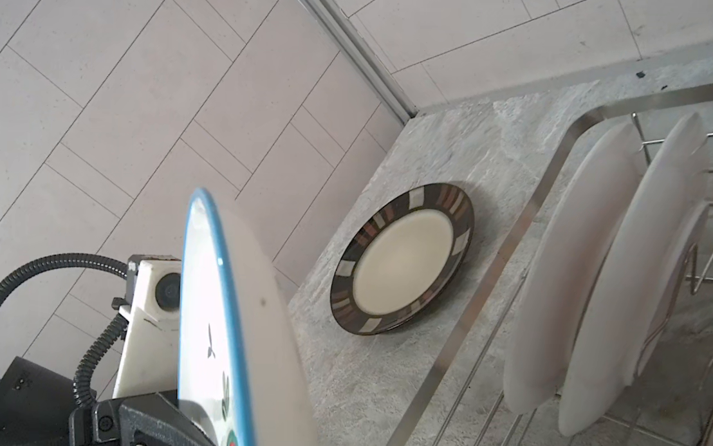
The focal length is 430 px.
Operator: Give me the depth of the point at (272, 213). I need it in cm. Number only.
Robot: 79.4
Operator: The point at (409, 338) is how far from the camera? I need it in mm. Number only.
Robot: 502
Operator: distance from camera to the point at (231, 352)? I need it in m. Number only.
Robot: 0.064
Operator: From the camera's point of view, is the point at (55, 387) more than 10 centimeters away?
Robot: Yes.
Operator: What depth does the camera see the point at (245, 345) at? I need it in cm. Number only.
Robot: 6.5
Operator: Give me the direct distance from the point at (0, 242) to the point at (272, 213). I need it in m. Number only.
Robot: 0.429
